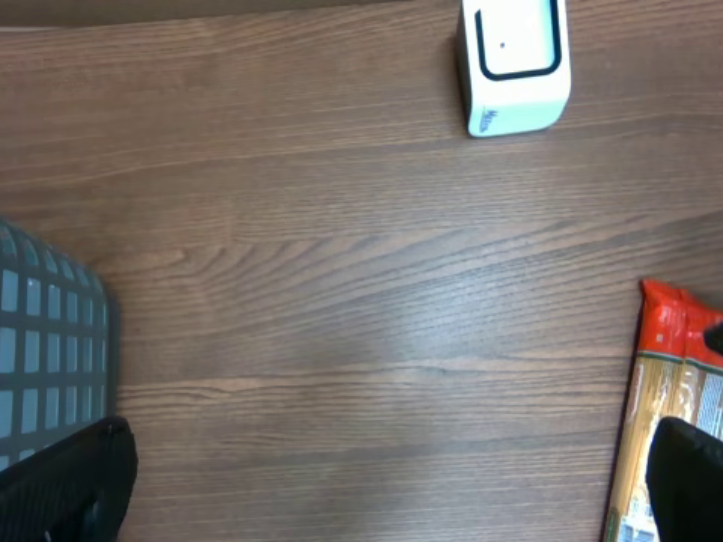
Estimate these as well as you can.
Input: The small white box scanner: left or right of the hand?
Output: Right.
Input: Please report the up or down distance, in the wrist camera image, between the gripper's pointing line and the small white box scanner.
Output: Up 7.5cm.
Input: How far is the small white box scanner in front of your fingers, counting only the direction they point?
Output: ~40.5cm.
